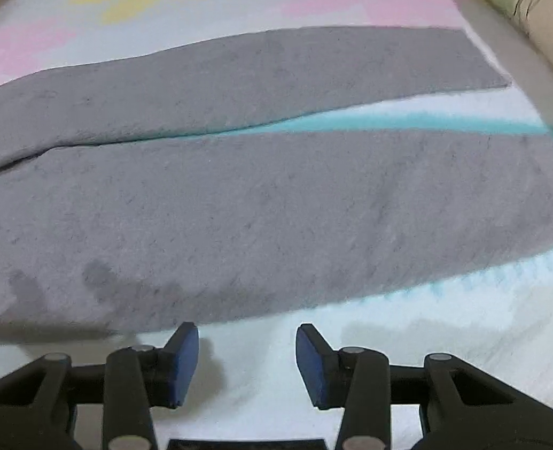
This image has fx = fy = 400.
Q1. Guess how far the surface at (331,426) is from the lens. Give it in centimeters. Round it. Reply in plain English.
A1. The distance from the camera to the surface at (331,426) is 25 centimeters.

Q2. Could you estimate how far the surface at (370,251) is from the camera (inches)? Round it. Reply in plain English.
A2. Measured from the camera, the surface at (370,251) is 12 inches away.

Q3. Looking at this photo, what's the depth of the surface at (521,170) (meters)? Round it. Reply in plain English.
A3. From where the picture was taken, the surface at (521,170) is about 0.37 meters away.

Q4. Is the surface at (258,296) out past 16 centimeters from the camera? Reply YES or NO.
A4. YES.

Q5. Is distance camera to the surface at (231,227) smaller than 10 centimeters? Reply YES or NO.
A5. NO.

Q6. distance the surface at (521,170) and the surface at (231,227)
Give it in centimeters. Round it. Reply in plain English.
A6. The segment joining the surface at (521,170) and the surface at (231,227) has a length of 31 centimeters.

